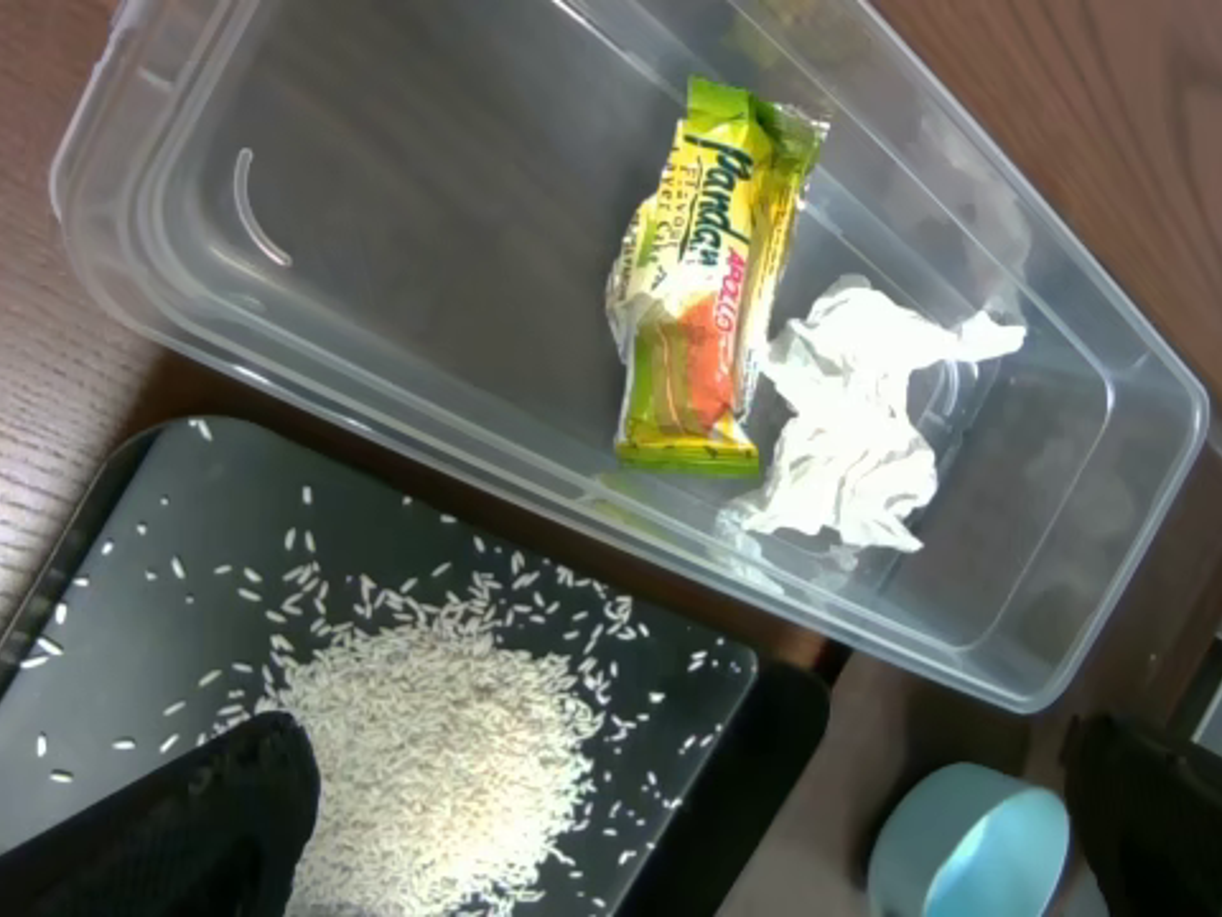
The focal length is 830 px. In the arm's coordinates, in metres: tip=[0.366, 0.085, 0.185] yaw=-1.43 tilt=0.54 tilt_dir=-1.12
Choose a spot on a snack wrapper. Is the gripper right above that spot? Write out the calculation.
Snack wrapper: pixel (696, 271)
Where the gripper would land: (379, 411)
Gap right in the picture ~ 0.090 m
Gap up in the picture ~ 0.041 m
Picture right, in the arm's axes = (cos(yaw), sin(yaw)) = (cos(-1.43), sin(-1.43)) = (0.140, -0.990)
Picture up, in the arm's axes = (-sin(yaw), cos(yaw)) = (0.990, 0.140)
Move = gap right * picture right + gap up * picture up = 0.090 * (0.140, -0.990) + 0.041 * (0.990, 0.140) = (0.053, -0.083) m
Goal = tip + move = (0.366, 0.085) + (0.053, -0.083) = (0.419, 0.002) m
Length of the move = sqrt(0.053**2 + (-0.083)**2) = 0.098 m
Lined up (within 0.02 m)? 0.098 >= 0.02, so no
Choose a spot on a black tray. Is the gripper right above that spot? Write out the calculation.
Black tray: pixel (194, 497)
Where the gripper would land: (379, 411)
Gap right in the picture ~ -0.052 m
Gap up in the picture ~ -0.022 m
Picture right, in the arm's axes = (cos(yaw), sin(yaw)) = (cos(-1.43), sin(-1.43)) = (0.140, -0.990)
Picture up, in the arm's axes = (-sin(yaw), cos(yaw)) = (0.990, 0.140)
Move = gap right * picture right + gap up * picture up = -0.052 * (0.140, -0.990) + (-0.022) * (0.990, 0.140) = (-0.029, 0.048) m
Goal = tip + move = (0.366, 0.085) + (-0.029, 0.048) = (0.337, 0.133) m
Length of the move = sqrt((-0.029)**2 + 0.048**2) = 0.056 m
Lined up (within 0.02 m)? 0.056 >= 0.02, so no
